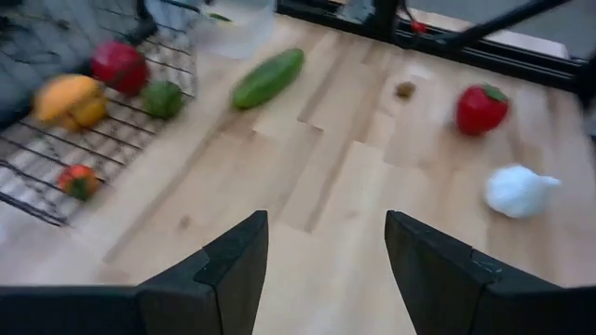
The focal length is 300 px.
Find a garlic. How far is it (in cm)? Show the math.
Position in the image: (518, 189)
Edge pixels: (510, 217), (528, 169)
Size in the image = √((528 - 510)² + (217 - 169)²) = 51 px
Physical size ≈ 5.6 cm
Depth = focal length · physical size / size in the image = 300 · 5.6 / 51 = 32.9 cm
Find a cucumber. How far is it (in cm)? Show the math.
Position in the image: (274, 74)
Edge pixels: (259, 66), (278, 92)
Size in the image = √((278 - 259)² + (92 - 66)²) = 32 px
Physical size ≈ 4.6 cm
Depth = focal length · physical size / size in the image = 300 · 4.6 / 32 = 43.1 cm
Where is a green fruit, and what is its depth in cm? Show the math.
Position in the image: (162, 94)
Edge pixels: (162, 81), (162, 118)
Size in the image = 118 - 81 = 37 px
Physical size ≈ 4.9 cm
Depth = focal length · physical size / size in the image = 300 · 4.9 / 37 = 39.7 cm
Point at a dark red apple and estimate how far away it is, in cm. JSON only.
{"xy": [118, 63], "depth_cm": 39.0}
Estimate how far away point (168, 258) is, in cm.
29.6
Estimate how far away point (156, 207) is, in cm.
32.9
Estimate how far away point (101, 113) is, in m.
0.39
